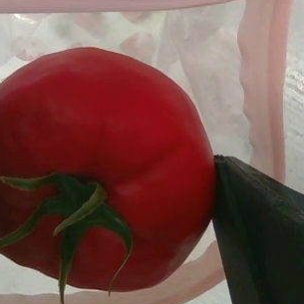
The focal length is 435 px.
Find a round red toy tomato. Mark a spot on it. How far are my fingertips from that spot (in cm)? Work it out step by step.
Where the fingertips would meet: at (92, 162), depth ≈ 14.9 cm
Round red toy tomato: at (101, 120), depth ≈ 11.2 cm
Ahead = object depth - fingertip depth = 11.2 - 14.9 = -3.7 cm
Right of the fingertips ≈ 0.3 cm
Down from the fingertips ≈ -1.5 cm
Straight-line distance = sqrt(ahead^2 + right^2 + down^2) = sqrt((-3.7)^2 + 0.3^2 + (-1.5)^2) = 4.0 cm
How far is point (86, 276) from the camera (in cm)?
12.2
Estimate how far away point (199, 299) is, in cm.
29.3
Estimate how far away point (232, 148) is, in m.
0.29
